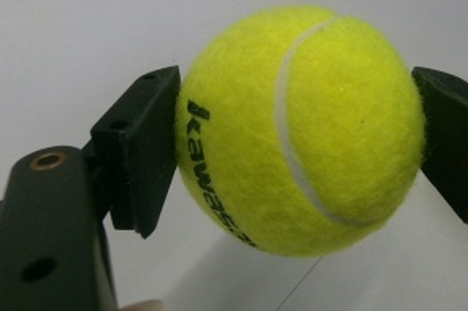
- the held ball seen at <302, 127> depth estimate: 7.5cm
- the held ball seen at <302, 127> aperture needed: 6.6cm
